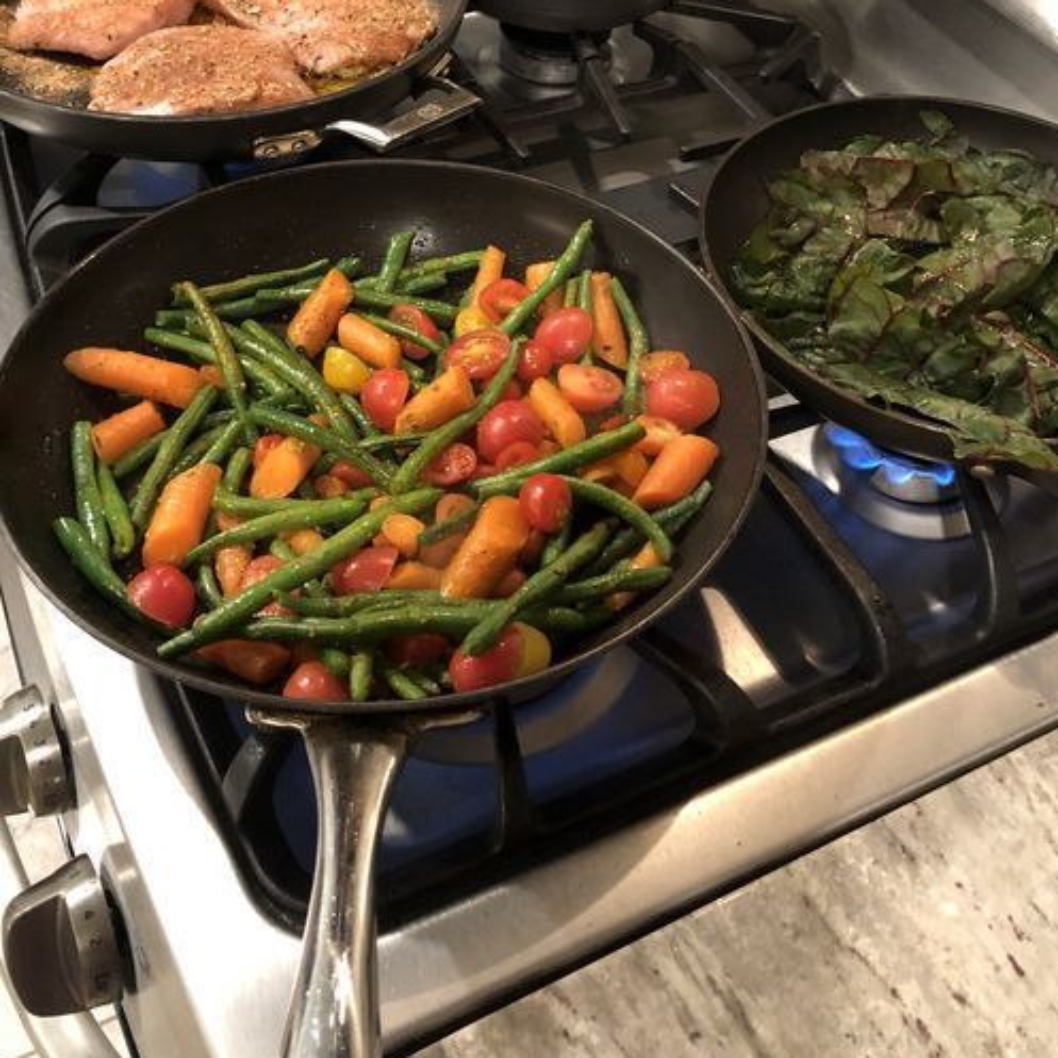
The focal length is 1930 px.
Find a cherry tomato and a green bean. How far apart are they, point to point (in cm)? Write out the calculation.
Cherry tomato: pixel (503, 658), depth ≈ 69.4 cm
Green bean: pixel (286, 577), depth ≈ 71.6 cm
Difference in the image plane ≈ 8.6 cm
Depth difference = 71.6 - 69.4 = 2.2 cm
Total distance = sqrt(difference in the image plane^2 + depth difference^2) = sqrt(8.6^2 + 2.2^2) = 8.9 cm
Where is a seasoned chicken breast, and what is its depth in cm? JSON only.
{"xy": [326, 5], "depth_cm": 102.9}
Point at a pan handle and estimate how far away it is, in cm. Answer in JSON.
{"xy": [341, 916], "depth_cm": 59.4}
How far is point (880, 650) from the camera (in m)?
0.728
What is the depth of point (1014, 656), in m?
0.757
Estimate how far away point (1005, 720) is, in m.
0.739
